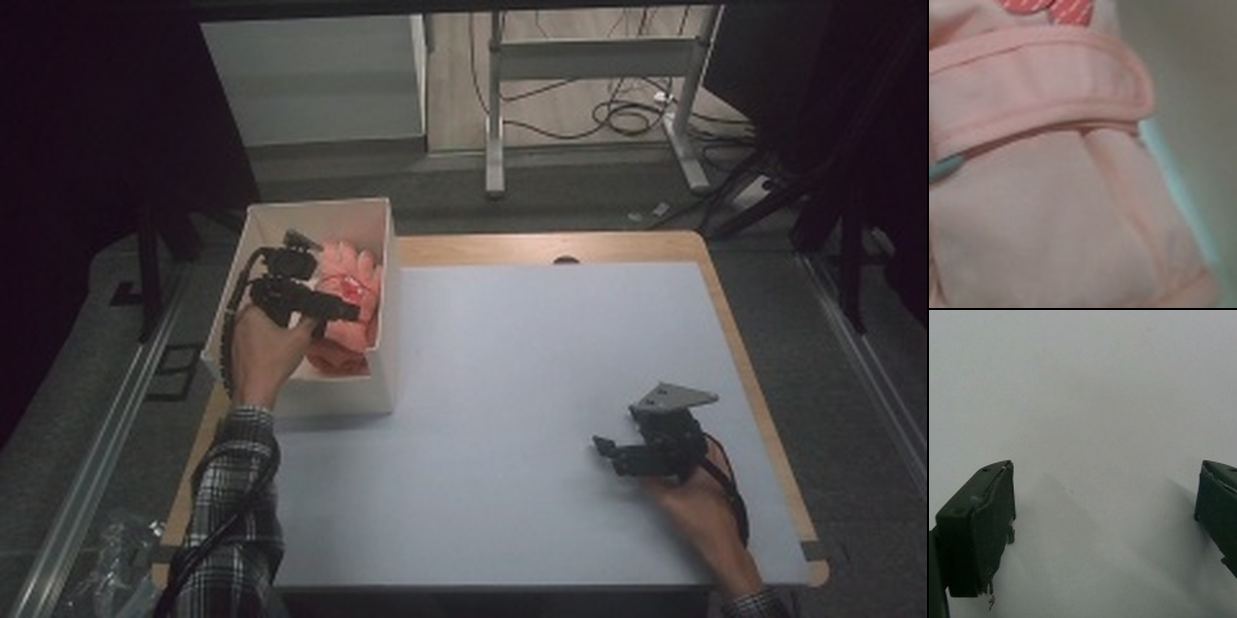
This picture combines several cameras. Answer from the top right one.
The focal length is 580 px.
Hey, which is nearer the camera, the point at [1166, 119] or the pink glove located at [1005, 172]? the pink glove located at [1005, 172]
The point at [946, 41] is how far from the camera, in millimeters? 117 mm
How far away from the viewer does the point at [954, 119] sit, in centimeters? 11.0 cm
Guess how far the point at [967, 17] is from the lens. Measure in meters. 0.119 m
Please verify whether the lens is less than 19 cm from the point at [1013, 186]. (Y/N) Y
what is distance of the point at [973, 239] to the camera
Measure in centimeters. 10.7 cm
